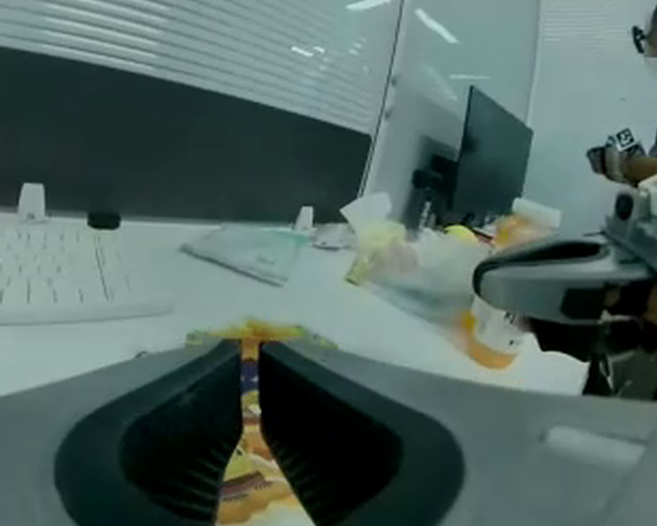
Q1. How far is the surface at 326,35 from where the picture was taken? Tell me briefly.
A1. Seen from the camera, the surface at 326,35 lies at a depth of 58.7 cm.

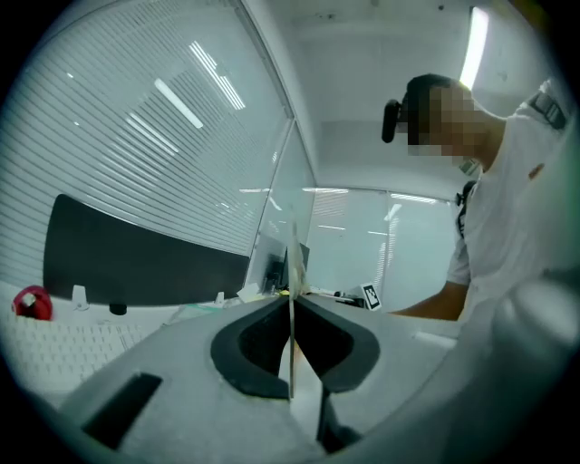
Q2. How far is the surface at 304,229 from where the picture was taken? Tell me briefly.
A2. Seen from the camera, the surface at 304,229 lies at a depth of 184.0 cm.

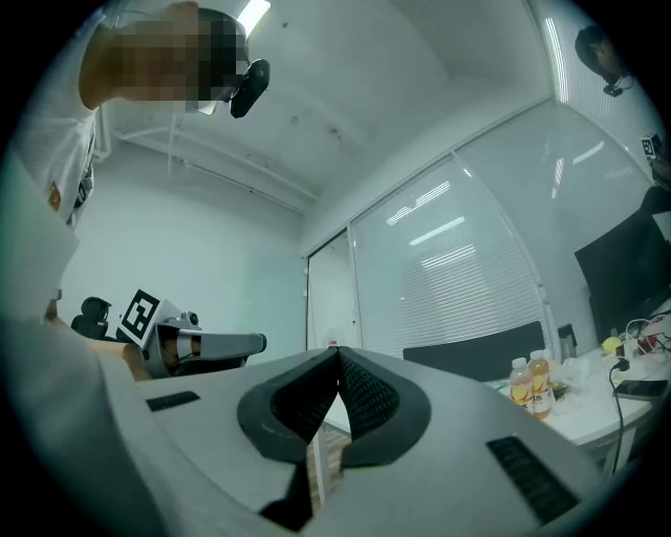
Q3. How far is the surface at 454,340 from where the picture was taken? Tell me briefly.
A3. Seen from the camera, the surface at 454,340 lies at a depth of 73.2 cm.

